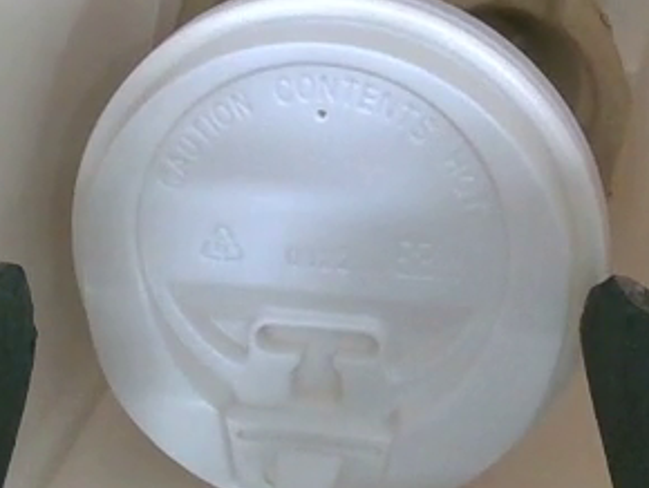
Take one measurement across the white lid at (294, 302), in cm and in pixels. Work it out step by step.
True size ≈ 8.6 cm
Edge pixels: (182, 465), (486, 27)
Apparent size = √((486 - 182)² + (465 - 27)²) = 533 px
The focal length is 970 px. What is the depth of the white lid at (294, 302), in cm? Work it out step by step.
Distance from the camera = focal length · true size / apparent size = 970 · 8.6 / 533 = 15.7 cm
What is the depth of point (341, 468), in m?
0.157
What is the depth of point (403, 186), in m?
0.144
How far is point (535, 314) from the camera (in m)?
0.147
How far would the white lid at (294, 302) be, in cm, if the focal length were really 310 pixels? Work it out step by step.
Distance from the camera = focal length · true size / apparent size = 310 · 8.6 / 533 = 5.0 cm
